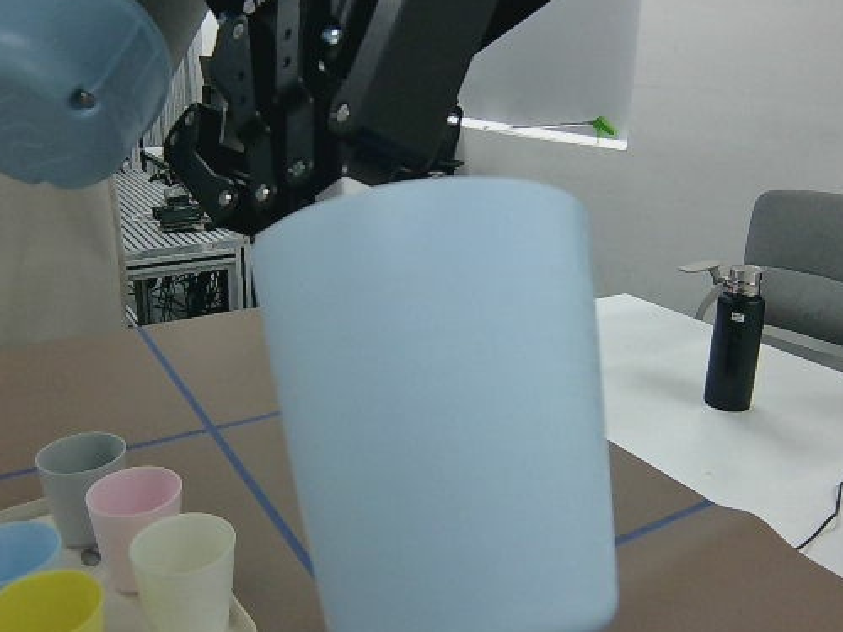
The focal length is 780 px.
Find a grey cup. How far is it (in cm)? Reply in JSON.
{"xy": [73, 460], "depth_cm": 72.9}
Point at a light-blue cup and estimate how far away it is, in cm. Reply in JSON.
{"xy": [9, 551], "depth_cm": 59.4}
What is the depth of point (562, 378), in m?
0.164
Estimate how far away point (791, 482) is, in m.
1.028
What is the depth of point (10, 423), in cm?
94.1
